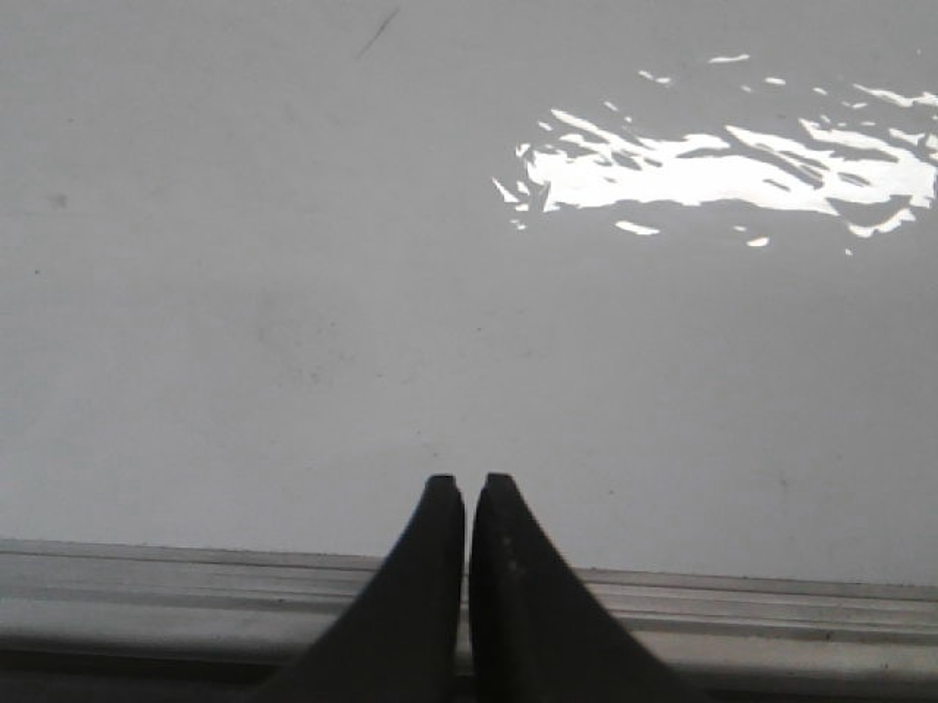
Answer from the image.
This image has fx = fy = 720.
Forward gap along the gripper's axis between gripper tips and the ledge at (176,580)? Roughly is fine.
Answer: 1 in.
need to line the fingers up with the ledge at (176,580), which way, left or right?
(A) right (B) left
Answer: B
